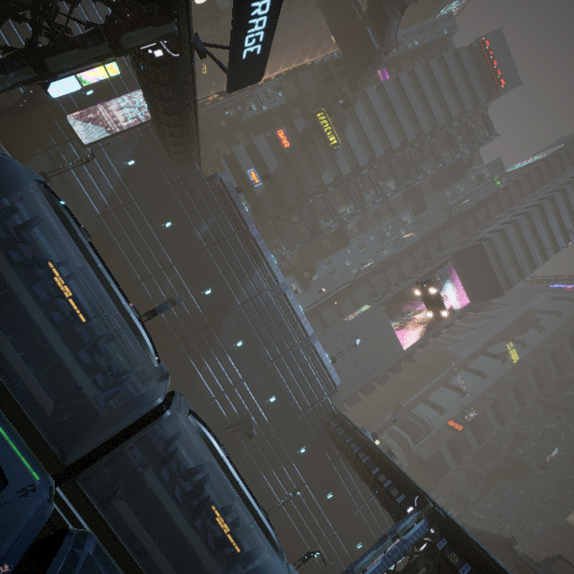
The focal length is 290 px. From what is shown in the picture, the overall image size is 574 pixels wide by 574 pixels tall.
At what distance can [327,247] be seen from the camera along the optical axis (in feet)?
153

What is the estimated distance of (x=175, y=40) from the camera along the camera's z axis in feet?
45.3

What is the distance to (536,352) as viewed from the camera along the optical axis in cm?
6028

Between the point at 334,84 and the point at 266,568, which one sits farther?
the point at 334,84

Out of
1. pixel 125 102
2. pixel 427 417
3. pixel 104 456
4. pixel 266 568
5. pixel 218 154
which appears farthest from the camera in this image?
pixel 427 417

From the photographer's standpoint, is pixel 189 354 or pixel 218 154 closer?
pixel 189 354

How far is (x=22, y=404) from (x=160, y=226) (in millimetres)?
19343

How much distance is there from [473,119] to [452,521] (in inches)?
2262

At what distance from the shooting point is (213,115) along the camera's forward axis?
35.9 metres

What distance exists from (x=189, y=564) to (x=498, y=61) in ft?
226

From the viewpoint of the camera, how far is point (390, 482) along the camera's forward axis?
18.4 metres

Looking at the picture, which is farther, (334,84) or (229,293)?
(334,84)

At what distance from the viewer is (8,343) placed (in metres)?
7.30

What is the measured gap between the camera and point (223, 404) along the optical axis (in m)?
25.6

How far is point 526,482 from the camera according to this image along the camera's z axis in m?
55.7

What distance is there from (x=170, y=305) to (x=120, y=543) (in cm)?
840

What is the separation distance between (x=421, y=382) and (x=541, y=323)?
29026mm

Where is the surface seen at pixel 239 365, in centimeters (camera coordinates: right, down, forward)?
(-429, 715, 2616)

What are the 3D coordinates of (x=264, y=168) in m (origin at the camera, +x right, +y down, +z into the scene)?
(-2.91, -15.11, 36.50)

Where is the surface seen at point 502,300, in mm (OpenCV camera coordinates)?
(59514, 3588, 79188)

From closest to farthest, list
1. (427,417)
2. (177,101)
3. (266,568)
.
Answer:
(266,568)
(177,101)
(427,417)

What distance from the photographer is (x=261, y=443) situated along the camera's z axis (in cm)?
2658

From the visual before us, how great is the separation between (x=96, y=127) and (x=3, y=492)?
83.2ft
